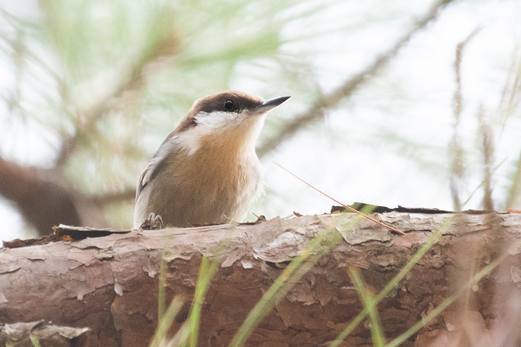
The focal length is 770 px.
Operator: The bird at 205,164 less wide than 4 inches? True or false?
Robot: True
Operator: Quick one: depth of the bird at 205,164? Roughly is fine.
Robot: 13 inches
